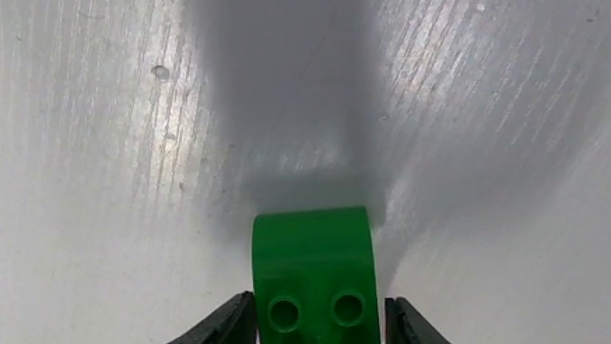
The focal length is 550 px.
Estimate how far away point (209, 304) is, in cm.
17.4
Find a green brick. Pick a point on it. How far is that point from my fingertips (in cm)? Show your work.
Where the fingertips would meet: at (318, 305), depth ≈ 14.9 cm
Green brick: at (312, 256), depth ≈ 13.9 cm
Forward = object depth - fingertip depth = 13.9 - 14.9 = -1.0 cm
Right of the fingertips ≈ -0.1 cm
Down from the fingertips ≈ -1.3 cm
Distance = sqrt(forward^2 + right^2 + down^2) = sqrt((-1.0)^2 + (-0.1)^2 + (-1.3)^2) = 1.6 cm
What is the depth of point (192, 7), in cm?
11.9
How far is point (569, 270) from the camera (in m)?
0.174
